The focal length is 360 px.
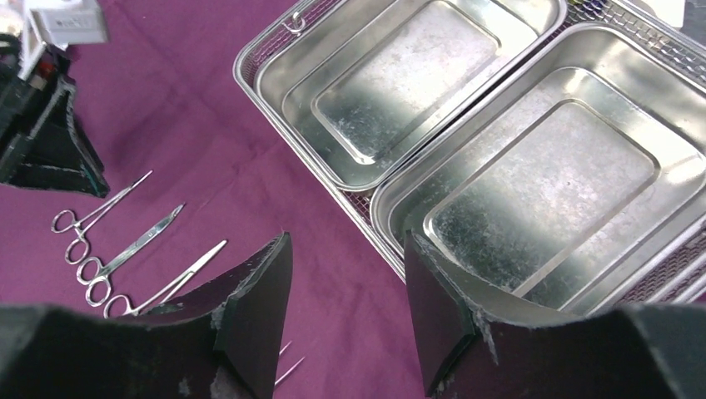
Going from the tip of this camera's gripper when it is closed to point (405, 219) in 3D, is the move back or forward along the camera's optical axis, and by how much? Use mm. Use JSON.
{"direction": "forward", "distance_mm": 157}

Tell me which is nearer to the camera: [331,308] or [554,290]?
[554,290]

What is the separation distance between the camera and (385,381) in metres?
0.28

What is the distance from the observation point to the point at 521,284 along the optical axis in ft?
0.91

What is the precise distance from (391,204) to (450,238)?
0.182ft

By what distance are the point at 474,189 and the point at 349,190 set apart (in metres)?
0.11

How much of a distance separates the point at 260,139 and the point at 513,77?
236 mm

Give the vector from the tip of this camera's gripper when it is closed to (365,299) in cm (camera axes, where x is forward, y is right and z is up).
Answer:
(15.2, 1.4, -6.6)

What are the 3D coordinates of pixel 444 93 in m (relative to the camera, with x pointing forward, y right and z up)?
(0.328, 0.085, 0.098)

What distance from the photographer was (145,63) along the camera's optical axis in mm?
422

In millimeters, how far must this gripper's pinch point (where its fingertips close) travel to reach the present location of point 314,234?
179

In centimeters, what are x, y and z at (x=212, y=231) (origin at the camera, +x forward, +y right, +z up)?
(34.7, -13.4, -3.0)

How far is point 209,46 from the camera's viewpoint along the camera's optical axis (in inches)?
16.12

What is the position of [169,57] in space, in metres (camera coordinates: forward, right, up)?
(0.417, -0.212, 0.167)

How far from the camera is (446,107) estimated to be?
0.32 metres

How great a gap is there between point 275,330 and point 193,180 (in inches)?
11.26

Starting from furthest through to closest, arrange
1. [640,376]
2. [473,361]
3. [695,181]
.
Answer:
1. [695,181]
2. [473,361]
3. [640,376]

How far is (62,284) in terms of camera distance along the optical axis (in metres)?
0.37

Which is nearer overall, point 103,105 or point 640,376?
point 640,376

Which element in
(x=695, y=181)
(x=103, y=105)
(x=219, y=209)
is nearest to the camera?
(x=695, y=181)

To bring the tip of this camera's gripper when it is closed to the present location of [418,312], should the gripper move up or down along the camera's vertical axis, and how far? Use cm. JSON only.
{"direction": "down", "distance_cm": 2.3}

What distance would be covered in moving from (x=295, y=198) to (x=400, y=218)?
102 millimetres

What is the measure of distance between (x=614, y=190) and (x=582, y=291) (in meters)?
0.08

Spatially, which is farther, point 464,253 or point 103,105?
point 103,105

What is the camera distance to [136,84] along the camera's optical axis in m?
0.42

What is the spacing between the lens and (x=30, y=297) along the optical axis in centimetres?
37.1

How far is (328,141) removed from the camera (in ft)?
1.12
